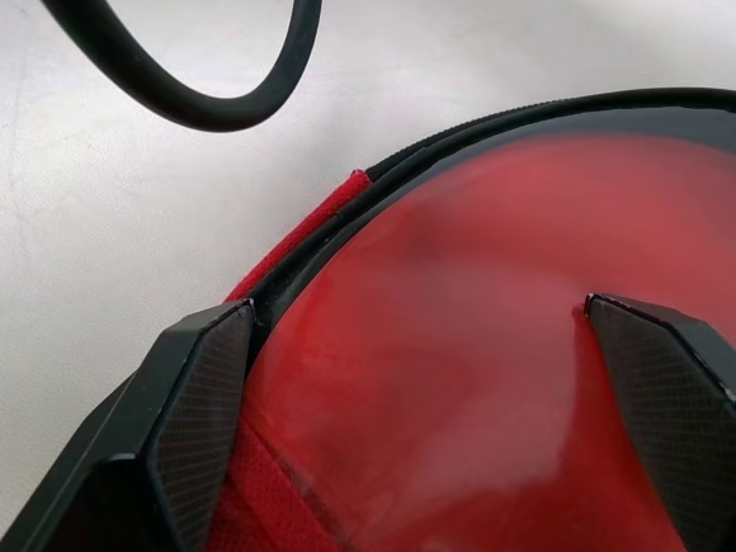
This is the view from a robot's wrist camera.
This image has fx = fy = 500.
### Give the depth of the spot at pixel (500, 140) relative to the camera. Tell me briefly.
Roughly 11.7 cm.

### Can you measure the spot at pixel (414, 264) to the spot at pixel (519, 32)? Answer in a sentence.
The distance is about 12.4 cm.

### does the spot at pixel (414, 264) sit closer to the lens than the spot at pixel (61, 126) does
Yes

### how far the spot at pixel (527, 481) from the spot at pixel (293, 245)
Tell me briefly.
~6.3 cm

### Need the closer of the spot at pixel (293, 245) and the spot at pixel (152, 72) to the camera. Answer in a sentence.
The spot at pixel (152, 72) sits closer.

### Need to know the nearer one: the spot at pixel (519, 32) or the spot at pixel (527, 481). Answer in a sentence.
Pretty sure it's the spot at pixel (527, 481).

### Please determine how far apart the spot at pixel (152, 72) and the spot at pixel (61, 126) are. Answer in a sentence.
The distance is about 9.8 cm.

